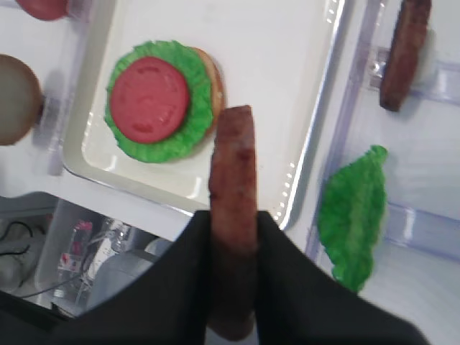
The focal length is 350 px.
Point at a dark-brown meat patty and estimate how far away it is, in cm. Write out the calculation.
Location: (233, 165)
Edges: (210, 222), (256, 222)
Apparent size = 256 − 210 = 46 px
Actual size ≈ 1.3 cm
Distance from the camera = focal length × actual size ÷ apparent size = 350 × 1.3 ÷ 46 = 9.9 cm
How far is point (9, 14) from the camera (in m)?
0.439
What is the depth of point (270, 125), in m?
0.339
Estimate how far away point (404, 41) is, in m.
0.223
